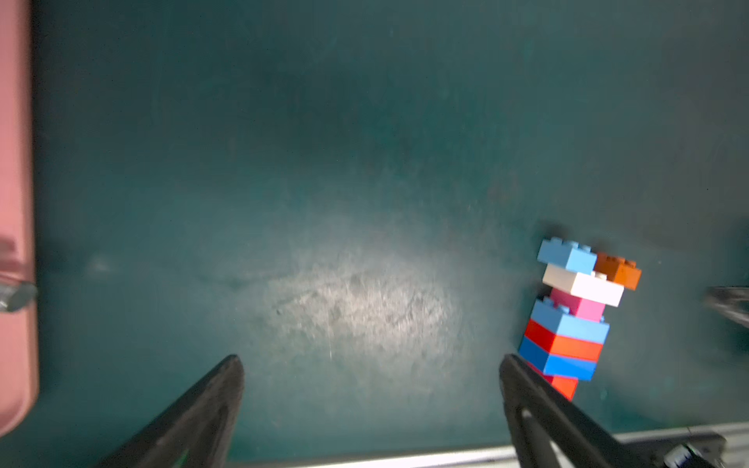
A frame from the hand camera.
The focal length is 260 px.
Query: I'm aiming for the orange brick at x=620, y=270: left or right from here?
Result: right
Query: how far the long blue brick at x=552, y=317 from gripper fingers
I need it in inches. Number only.
Result: 9.2
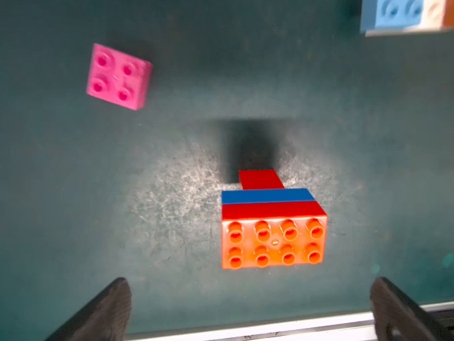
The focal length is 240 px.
Query: I'm aiming for the pink four-stud square brick at x=120, y=74: left or right from here?
Result: left
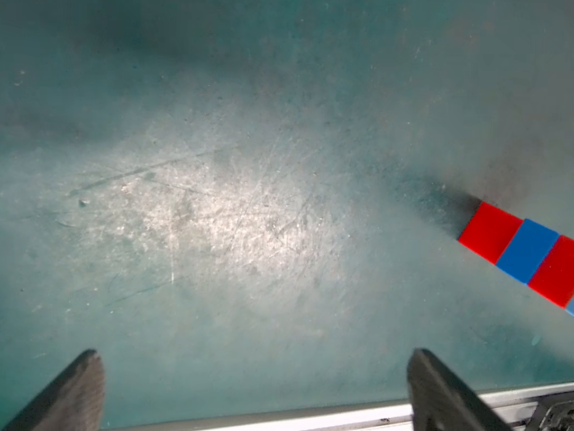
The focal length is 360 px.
Query: I'm aiming for the red block at x=572, y=259: left or right from here?
Result: right
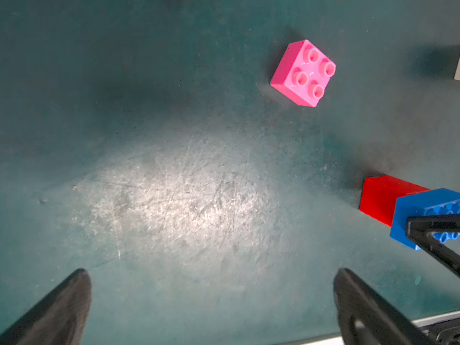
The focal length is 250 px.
Query: I'm aiming for the pink square brick at x=306, y=69: left or right from here?
Result: right
